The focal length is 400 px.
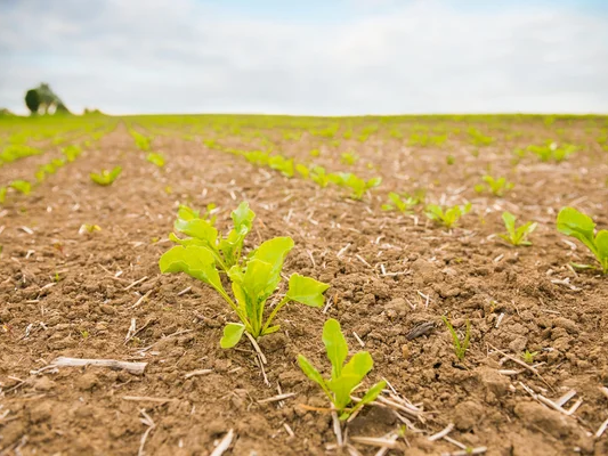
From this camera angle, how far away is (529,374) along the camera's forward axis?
1.82 m

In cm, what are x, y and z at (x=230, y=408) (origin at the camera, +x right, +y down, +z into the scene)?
(-30, 73, 164)

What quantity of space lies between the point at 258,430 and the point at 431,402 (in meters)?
0.72

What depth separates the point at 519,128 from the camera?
15.0 metres

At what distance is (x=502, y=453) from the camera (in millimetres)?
1464

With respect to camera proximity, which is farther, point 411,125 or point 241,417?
point 411,125

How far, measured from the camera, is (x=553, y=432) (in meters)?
1.53

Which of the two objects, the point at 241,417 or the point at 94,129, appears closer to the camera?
the point at 241,417

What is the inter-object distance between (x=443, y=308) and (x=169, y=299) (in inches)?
61.9

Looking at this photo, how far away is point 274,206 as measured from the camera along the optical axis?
12.9 feet

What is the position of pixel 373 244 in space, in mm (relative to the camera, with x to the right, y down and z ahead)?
(519, 123, 3001)

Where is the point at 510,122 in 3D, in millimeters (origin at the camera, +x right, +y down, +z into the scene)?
(8917, -4557, 17338)

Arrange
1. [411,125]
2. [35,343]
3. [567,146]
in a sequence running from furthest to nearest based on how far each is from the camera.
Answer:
[411,125], [567,146], [35,343]

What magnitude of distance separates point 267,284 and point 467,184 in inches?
180

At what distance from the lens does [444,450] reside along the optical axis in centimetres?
148

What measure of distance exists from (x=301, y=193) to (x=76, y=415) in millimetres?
3078

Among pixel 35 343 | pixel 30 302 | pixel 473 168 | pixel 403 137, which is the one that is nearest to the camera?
pixel 35 343

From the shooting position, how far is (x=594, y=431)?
1523 mm

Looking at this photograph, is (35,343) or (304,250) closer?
(35,343)

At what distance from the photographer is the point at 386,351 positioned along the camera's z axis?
1.96 meters

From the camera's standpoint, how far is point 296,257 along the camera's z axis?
2735mm

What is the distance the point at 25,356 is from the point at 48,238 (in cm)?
186

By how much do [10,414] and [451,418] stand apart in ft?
5.67
